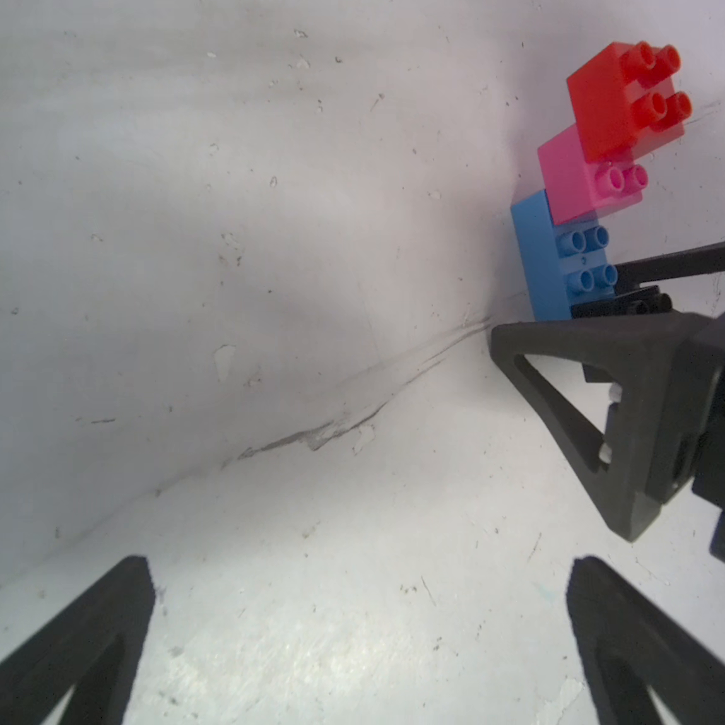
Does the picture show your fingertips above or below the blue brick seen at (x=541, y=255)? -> In the picture, the fingertips are below the blue brick seen at (x=541, y=255).
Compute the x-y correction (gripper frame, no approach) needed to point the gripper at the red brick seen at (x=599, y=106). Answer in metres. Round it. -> It's 0.09m to the right and 0.09m up.
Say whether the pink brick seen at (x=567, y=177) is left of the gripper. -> nope
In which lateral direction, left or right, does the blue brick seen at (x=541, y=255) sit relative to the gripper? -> For the blue brick seen at (x=541, y=255), it's right.
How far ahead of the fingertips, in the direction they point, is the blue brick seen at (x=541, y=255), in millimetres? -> About 119mm, forward only.
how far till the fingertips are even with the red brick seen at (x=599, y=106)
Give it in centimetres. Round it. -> That'd be 12cm.
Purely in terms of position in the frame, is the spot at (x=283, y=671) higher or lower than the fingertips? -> In the frame, the spot at (x=283, y=671) appears lower than the fingertips.
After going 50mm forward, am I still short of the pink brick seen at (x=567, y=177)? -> yep
